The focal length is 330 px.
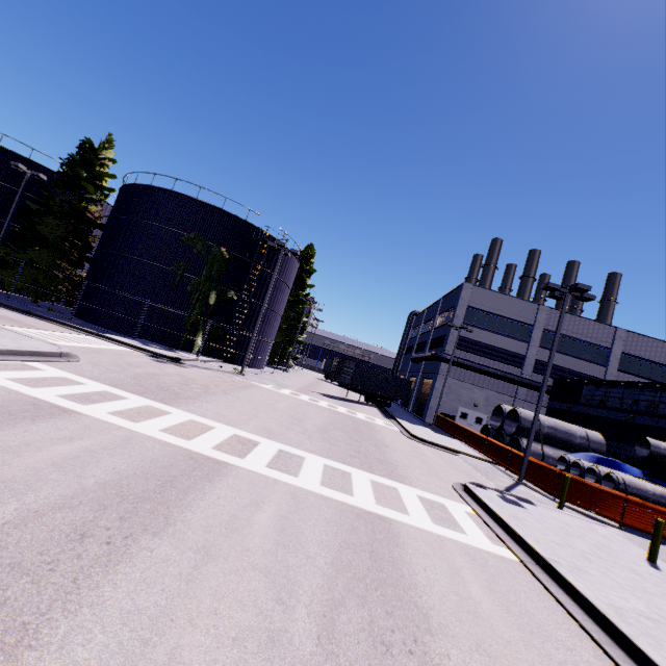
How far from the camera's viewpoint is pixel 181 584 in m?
3.73

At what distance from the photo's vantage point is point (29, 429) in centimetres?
620

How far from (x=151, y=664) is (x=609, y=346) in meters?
43.2

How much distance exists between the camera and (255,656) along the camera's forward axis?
316cm

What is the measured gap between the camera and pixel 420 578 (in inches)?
212

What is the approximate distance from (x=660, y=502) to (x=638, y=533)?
299 cm

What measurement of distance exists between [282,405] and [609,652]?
47.3ft

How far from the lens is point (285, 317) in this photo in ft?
148

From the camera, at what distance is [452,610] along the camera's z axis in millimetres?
4801

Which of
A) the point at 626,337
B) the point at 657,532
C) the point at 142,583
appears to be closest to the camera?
the point at 142,583

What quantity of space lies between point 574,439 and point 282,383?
20854 mm

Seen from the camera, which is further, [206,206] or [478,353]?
[478,353]

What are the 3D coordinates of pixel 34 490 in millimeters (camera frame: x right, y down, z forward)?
(-4046, 2140, 4520)

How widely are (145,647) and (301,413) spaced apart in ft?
46.1

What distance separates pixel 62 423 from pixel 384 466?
30.3ft

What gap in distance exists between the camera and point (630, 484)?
15.1 metres

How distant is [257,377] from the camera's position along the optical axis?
1030 inches

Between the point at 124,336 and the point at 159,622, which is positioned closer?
the point at 159,622

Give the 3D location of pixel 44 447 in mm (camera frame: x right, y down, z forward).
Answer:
(-4942, 1968, 5699)

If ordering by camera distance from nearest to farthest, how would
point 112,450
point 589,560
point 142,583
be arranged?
point 142,583
point 112,450
point 589,560

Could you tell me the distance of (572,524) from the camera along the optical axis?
35.2ft

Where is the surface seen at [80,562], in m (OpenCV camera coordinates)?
(-2.72, 2.47, 3.59)
